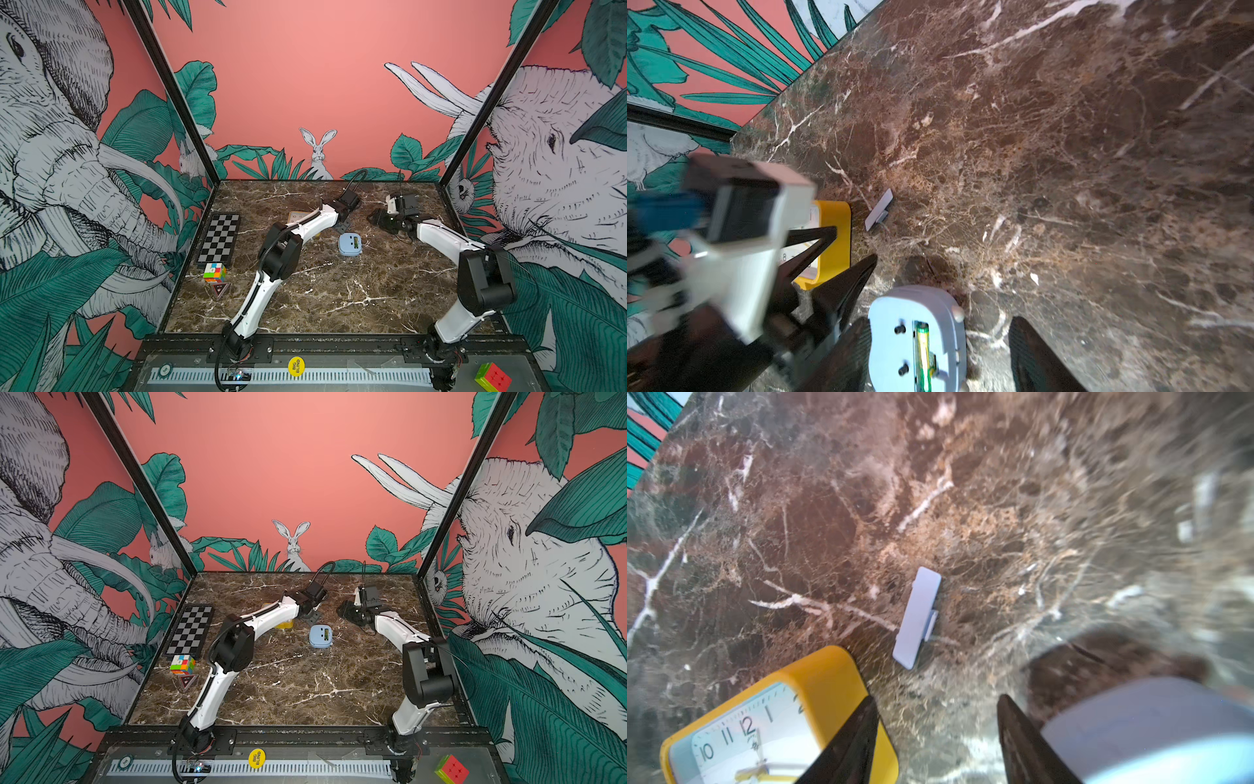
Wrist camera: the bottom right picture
left or right to line up w/ the alarm located at [833, 699]?
Hmm, left.
Q: in the gripper's frame, how should the end effector translate to align with the small blue-grey battery cover located at [918, 617]? In centimetres, please.
The offset is 1.1 centimeters to the left and 0.8 centimeters up.
The gripper needs to line up with the yellow clock located at [772, 718]; what side-to-side move does that take? In centimetres, please.
From here, 9.2 centimeters to the left.
Please tell me the depth of the yellow clock located at [772, 718] as seen from the camera. In centimetres, please.
Looks like 12.4 centimeters.
wrist view, fingers at the yellow clock located at [772, 718], up or down?
Camera frame says down.
